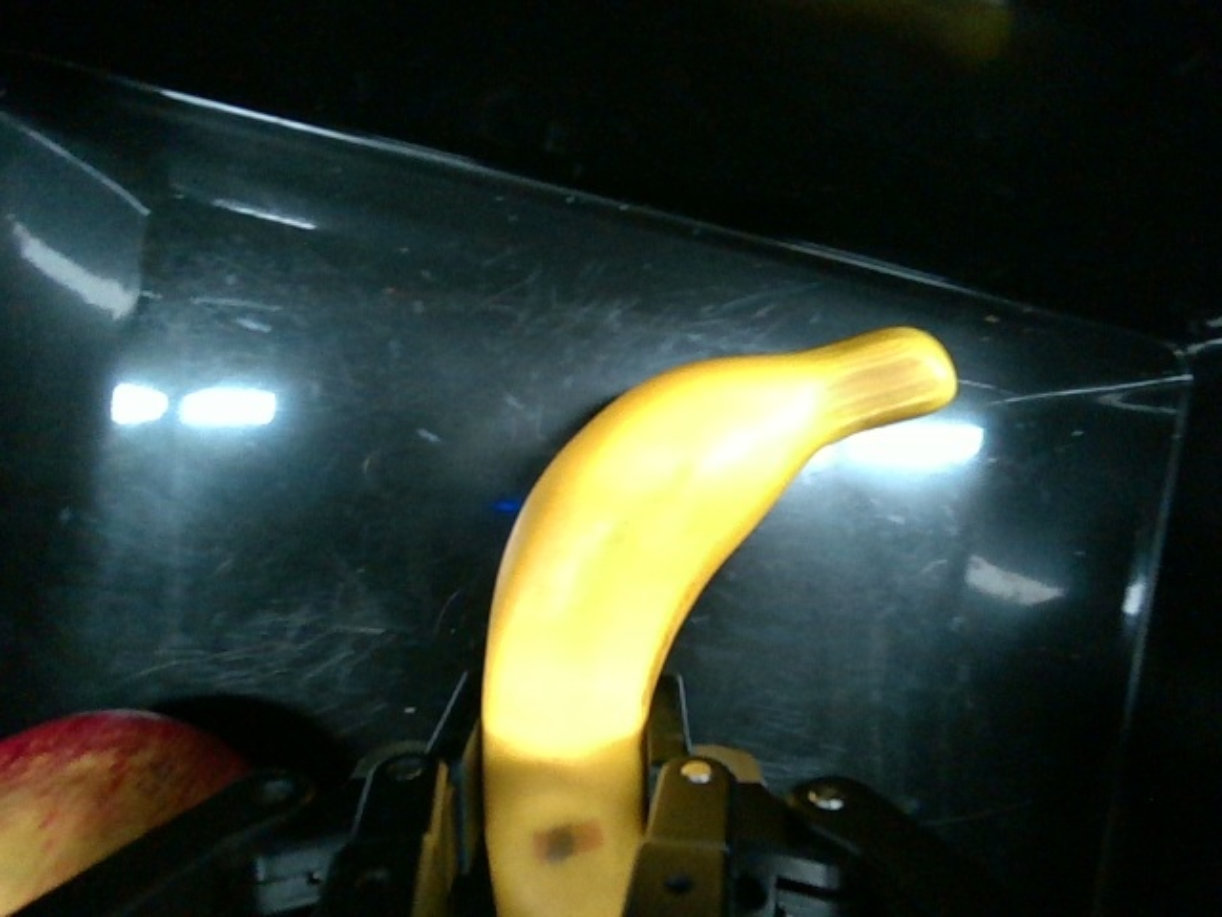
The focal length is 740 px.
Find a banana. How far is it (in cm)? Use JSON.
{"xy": [669, 478], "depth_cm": 13.3}
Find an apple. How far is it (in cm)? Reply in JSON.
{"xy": [90, 782], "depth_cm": 11.7}
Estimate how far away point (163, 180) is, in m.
0.16
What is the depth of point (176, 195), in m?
0.16
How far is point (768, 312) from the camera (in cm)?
17.3
